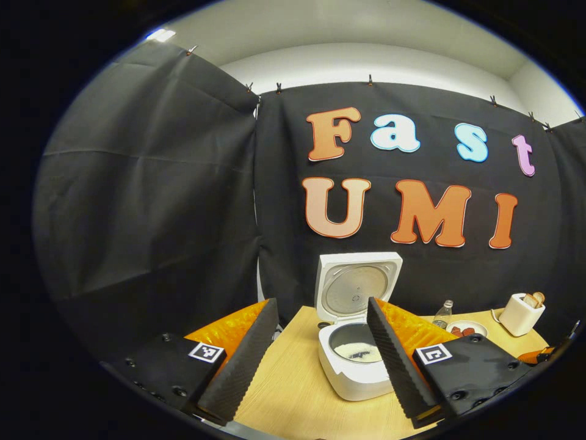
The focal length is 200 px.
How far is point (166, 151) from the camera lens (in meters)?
0.564

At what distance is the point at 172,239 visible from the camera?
61.0cm

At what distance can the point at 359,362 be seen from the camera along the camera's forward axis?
1.054ft

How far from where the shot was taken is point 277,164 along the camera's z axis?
1031mm

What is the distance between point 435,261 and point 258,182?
1014 millimetres

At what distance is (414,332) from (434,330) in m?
0.013

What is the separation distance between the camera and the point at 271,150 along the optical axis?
1.035 m

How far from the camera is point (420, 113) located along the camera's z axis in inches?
26.34

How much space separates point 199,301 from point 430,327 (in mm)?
840

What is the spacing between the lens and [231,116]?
0.865m

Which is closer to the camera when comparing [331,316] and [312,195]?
[331,316]

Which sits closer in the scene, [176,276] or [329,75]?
[176,276]

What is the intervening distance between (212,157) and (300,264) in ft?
2.496

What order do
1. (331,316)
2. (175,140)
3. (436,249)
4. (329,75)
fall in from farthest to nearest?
(329,75)
(436,249)
(175,140)
(331,316)

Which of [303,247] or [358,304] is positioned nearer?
[358,304]

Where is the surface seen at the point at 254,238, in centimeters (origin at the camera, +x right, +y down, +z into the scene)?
(-21.8, 11.8, 108.9)

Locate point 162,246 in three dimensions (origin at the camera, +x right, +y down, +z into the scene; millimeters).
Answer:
(-462, 101, 569)

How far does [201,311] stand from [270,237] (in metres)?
0.580

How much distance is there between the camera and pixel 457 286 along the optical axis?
2.056ft

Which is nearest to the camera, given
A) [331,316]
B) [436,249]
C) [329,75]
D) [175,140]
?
[331,316]

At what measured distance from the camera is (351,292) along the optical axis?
47.7 centimetres

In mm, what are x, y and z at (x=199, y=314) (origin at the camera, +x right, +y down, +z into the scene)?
(-415, 445, 677)

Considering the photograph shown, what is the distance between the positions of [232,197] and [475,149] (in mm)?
1229
